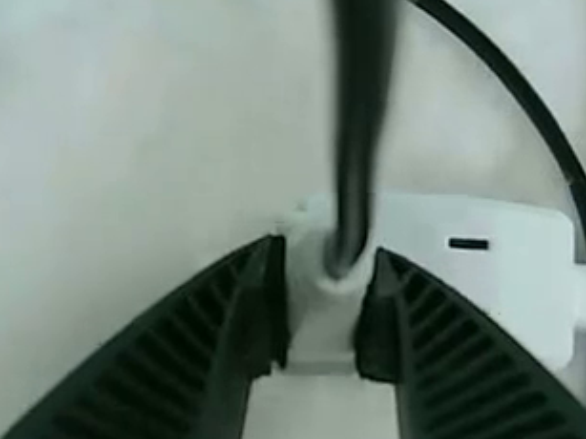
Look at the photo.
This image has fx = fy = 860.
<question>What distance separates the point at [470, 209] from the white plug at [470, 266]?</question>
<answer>11 mm</answer>
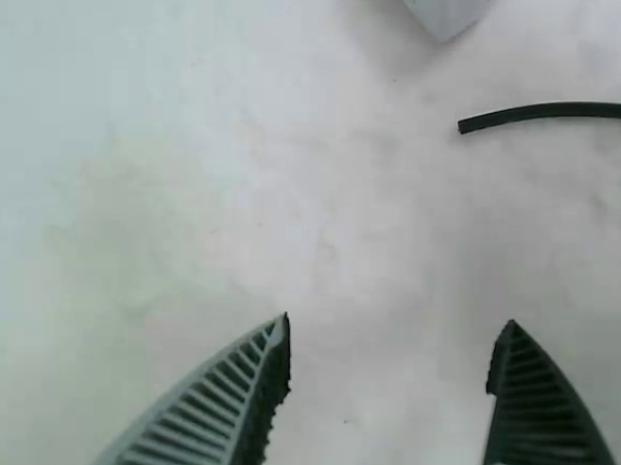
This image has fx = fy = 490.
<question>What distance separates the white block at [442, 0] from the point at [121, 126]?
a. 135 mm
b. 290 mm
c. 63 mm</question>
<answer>a</answer>
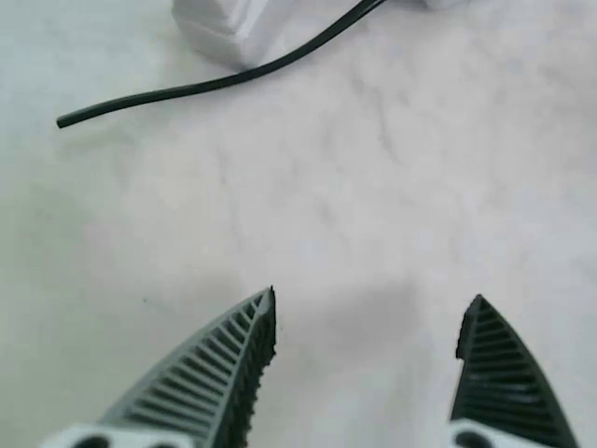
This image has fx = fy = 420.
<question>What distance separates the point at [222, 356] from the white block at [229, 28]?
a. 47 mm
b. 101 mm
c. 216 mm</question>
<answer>b</answer>
